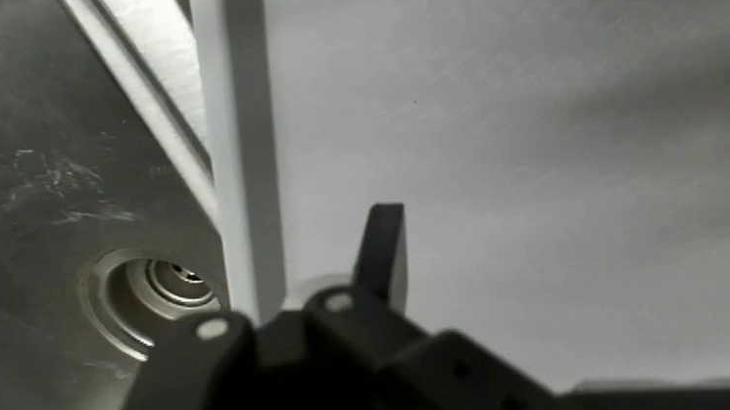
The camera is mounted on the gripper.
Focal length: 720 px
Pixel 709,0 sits 22.6 centimeters from the camera.
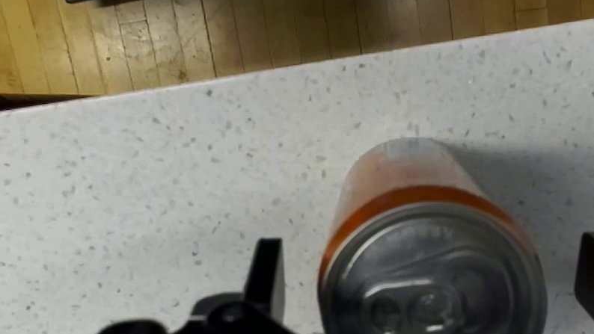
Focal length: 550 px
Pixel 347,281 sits 13.0 centimeters from the camera.
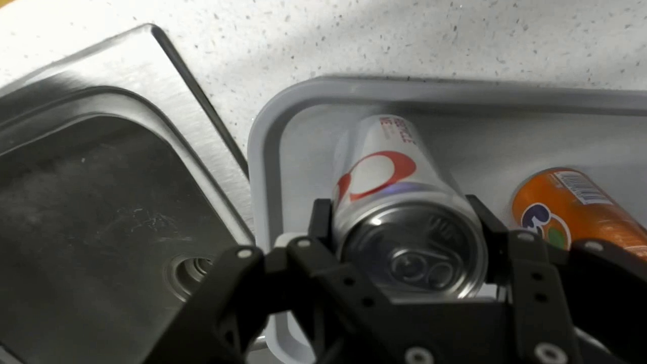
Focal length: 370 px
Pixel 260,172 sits 26.5 centimeters from the camera.
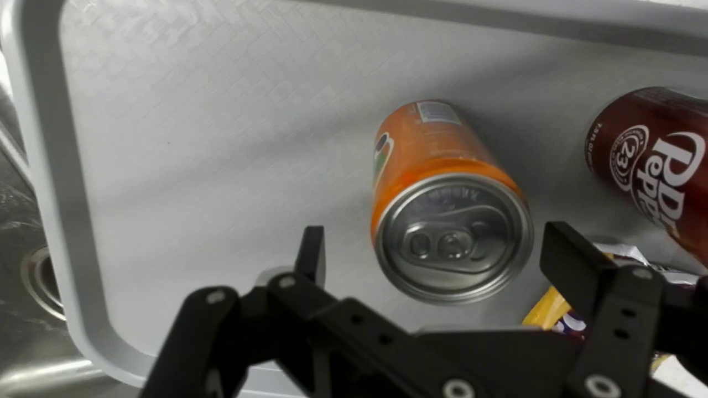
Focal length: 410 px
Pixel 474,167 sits 13.5 centimeters from the camera.
